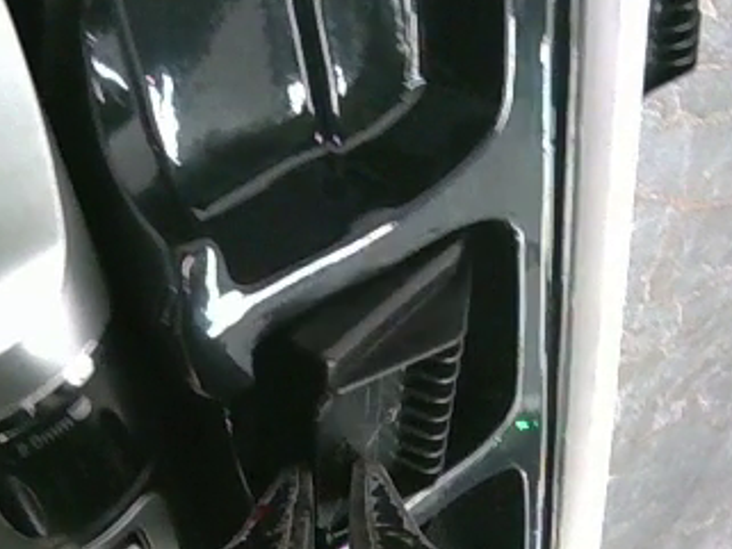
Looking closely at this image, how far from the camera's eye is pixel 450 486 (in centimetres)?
16.7

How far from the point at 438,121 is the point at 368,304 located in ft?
0.096

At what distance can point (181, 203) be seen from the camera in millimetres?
113

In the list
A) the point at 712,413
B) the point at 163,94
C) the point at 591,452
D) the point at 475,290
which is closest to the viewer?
the point at 163,94

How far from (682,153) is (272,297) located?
0.205m

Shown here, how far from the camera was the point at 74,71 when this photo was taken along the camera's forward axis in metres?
0.101

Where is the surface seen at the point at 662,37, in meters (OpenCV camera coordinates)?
(0.073, -0.058, 0.230)

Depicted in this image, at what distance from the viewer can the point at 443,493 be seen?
0.546 ft

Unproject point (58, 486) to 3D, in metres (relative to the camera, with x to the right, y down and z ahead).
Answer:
(-0.038, 0.026, 0.108)

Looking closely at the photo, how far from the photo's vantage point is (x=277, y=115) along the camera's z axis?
120 millimetres

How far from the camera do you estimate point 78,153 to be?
0.106 metres

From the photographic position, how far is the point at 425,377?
0.150 metres

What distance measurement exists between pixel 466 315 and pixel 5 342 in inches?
2.93

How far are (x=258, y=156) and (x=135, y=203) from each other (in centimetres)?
1.9

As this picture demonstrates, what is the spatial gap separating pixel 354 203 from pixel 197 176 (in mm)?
24

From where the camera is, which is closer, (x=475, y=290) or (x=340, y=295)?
(x=340, y=295)

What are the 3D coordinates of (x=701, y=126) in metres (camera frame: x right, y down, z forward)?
(0.105, -0.046, 0.289)

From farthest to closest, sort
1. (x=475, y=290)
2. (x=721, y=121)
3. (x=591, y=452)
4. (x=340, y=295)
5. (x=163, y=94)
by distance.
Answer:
(x=721, y=121) > (x=591, y=452) > (x=475, y=290) > (x=340, y=295) > (x=163, y=94)

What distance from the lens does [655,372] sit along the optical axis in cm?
34.1

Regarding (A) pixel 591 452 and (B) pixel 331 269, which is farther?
(A) pixel 591 452

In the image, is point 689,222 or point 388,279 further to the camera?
point 689,222

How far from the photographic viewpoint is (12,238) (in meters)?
0.098
